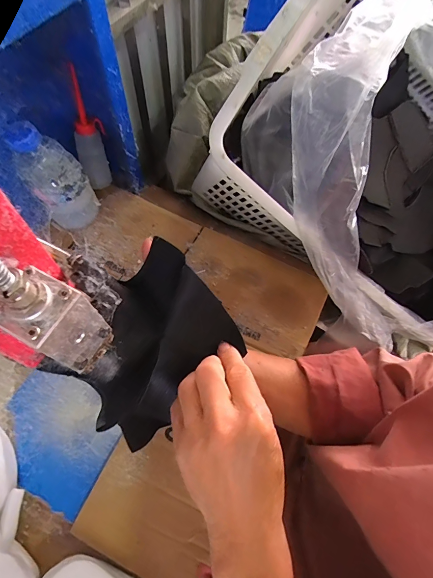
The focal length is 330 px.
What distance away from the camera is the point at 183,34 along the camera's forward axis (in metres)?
0.775

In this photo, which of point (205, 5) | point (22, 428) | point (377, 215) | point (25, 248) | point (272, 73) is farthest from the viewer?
point (205, 5)

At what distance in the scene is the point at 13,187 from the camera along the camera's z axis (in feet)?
1.554

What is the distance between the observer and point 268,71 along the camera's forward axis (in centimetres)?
65.6

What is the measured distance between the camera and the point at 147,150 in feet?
2.688

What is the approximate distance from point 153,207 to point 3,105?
9.87 inches

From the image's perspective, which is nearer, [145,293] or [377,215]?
[145,293]

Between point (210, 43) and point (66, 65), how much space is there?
0.553 meters

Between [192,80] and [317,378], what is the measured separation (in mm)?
689

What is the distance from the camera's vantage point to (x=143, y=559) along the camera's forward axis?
362 mm

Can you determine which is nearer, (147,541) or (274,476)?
(274,476)

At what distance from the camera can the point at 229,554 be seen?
0.719ft

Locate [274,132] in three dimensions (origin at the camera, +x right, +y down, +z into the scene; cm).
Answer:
(7.6, -20.5, 43.0)

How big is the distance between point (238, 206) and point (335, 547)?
0.457 metres

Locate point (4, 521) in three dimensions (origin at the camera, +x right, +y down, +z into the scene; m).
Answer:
(-0.224, 0.245, 0.347)

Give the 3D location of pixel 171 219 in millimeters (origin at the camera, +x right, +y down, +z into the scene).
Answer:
(-80, -122, 581)

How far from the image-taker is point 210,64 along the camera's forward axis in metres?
0.737

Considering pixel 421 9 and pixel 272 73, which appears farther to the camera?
pixel 272 73

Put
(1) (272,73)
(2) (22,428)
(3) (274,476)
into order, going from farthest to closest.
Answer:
(1) (272,73) → (2) (22,428) → (3) (274,476)

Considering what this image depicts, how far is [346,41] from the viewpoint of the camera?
352 millimetres

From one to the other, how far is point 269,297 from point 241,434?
321 millimetres

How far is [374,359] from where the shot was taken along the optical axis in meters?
0.374

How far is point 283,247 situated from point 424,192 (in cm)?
26.6
